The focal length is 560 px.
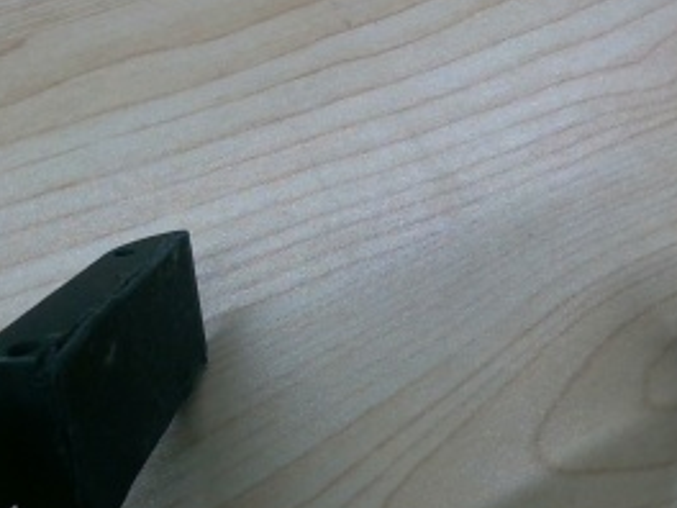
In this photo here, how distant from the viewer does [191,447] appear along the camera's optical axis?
92 millimetres

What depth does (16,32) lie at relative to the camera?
13.5 cm

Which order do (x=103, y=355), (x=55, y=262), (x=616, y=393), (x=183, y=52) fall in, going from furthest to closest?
(x=183, y=52)
(x=55, y=262)
(x=616, y=393)
(x=103, y=355)

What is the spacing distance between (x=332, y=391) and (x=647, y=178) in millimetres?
74

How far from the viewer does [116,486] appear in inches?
2.67

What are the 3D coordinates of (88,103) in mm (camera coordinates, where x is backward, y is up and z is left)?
(-125, 31, 52)

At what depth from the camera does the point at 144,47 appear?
0.428 feet

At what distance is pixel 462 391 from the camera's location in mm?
91

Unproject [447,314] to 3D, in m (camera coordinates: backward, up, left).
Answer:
(-0.097, -0.011, -0.020)

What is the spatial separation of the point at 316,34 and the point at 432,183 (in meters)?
0.05

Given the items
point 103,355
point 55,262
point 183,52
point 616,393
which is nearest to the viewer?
point 103,355

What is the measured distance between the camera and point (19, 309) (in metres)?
0.10

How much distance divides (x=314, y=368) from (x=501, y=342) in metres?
0.03

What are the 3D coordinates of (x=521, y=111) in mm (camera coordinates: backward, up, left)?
(-114, 30, -39)

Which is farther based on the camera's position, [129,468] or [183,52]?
[183,52]

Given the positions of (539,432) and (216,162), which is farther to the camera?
(216,162)

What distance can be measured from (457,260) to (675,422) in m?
0.05

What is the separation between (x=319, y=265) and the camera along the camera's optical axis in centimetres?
10.3

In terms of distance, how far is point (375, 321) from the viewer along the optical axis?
0.10 m

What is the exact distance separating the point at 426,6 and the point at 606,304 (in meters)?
0.08

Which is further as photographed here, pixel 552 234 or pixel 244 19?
pixel 244 19

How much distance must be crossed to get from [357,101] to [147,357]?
0.228 ft

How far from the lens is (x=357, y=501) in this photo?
0.280 feet
